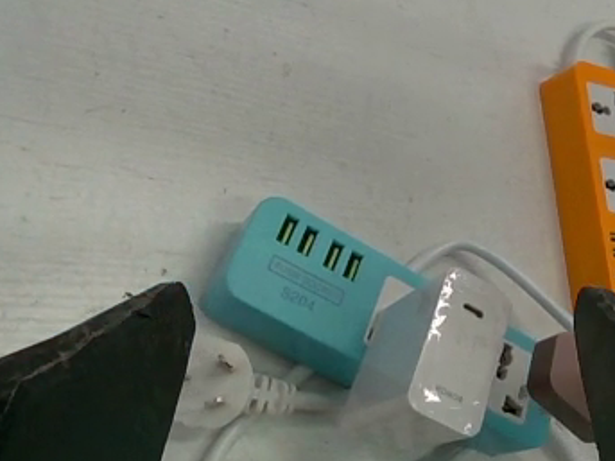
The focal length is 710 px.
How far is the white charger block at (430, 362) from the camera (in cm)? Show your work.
Physical size ≈ 6.5 cm
Endpoints: (402, 447), (461, 270)
Size in pixels = √((461 - 402)² + (447 - 270)²) = 187 px
Depth = focal length × physical size / size in pixels = 710 × 6.5 / 187 = 24.7 cm
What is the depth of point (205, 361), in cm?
25.3
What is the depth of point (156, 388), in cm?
13.1
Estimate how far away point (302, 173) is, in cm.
33.4
